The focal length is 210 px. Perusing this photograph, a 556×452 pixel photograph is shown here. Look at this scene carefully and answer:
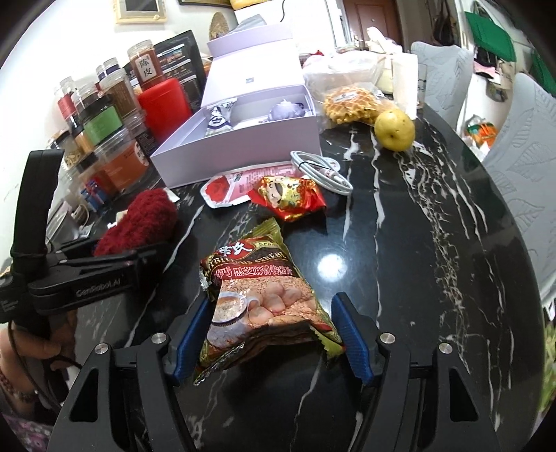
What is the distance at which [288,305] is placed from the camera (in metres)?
0.095

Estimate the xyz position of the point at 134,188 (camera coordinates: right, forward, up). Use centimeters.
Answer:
(-25.4, 32.5, 8.8)

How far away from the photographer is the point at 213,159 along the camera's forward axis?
244mm

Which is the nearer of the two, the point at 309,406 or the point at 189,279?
the point at 309,406

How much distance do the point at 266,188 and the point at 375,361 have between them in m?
0.144

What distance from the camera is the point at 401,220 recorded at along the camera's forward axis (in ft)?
0.522

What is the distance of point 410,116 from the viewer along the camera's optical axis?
0.284 metres

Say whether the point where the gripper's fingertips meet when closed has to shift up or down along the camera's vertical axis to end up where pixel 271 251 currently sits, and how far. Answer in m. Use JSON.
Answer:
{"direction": "up", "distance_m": 0.029}

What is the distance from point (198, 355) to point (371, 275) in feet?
0.390

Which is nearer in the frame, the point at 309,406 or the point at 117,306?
the point at 309,406

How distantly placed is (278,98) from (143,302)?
0.409 m

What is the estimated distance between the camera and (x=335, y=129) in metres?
0.293

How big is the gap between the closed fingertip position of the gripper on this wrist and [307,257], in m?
0.043

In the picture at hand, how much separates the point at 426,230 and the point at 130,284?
0.754 feet

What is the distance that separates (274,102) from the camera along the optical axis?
36.7 centimetres

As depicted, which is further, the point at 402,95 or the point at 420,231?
the point at 402,95

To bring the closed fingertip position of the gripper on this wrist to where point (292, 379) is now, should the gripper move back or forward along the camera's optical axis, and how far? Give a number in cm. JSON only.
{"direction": "back", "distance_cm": 2.4}

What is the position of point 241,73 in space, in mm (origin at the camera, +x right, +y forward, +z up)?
(-71, 374, 368)

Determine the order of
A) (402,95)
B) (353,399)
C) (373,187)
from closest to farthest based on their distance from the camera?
1. (353,399)
2. (373,187)
3. (402,95)

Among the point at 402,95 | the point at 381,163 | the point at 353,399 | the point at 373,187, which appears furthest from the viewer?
the point at 402,95

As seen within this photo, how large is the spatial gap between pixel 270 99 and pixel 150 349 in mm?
439

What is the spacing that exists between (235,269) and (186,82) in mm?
517

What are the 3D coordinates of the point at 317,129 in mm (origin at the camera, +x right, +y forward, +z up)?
(48, 208, 116)

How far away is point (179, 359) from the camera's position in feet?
0.202

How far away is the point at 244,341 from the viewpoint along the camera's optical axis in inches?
3.37

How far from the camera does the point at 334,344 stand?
0.298 ft

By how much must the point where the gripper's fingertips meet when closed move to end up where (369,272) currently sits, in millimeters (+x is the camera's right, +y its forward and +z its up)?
(66, 9, 12)
